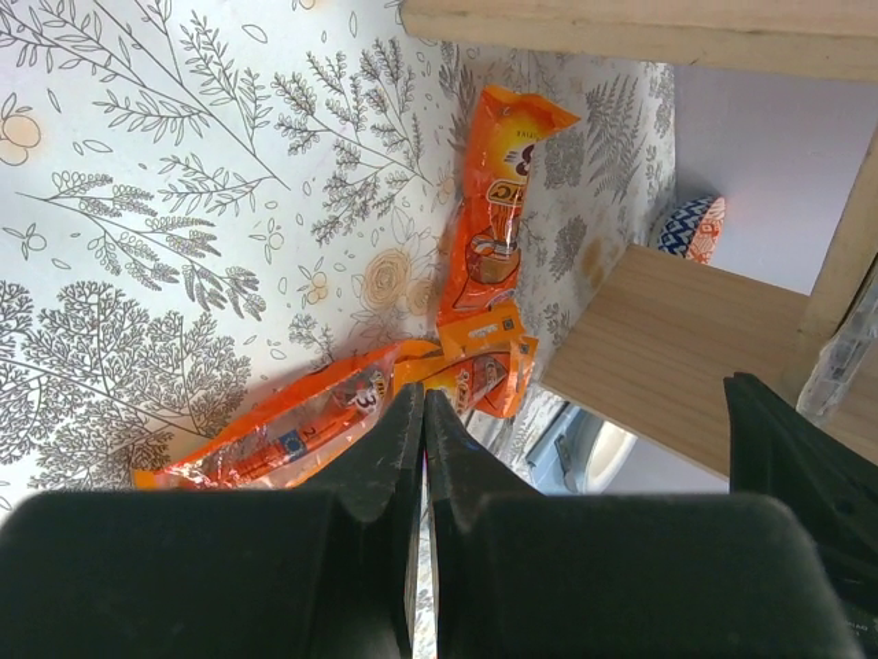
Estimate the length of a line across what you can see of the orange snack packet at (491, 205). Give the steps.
Actual size ≈ 14.9 cm
Edges: (447, 322), (534, 95)
Apparent size = √((534 − 447)² + (322 − 95)²) = 243 px
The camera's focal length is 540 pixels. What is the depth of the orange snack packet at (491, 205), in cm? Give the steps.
Distance from the camera = focal length × actual size ÷ apparent size = 540 × 14.9 ÷ 243 = 33.1 cm
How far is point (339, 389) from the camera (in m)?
0.30
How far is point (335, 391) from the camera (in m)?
0.30
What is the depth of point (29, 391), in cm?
20.2
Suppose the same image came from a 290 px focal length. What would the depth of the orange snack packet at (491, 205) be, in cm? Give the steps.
Distance from the camera = focal length × actual size ÷ apparent size = 290 × 14.9 ÷ 243 = 17.8 cm
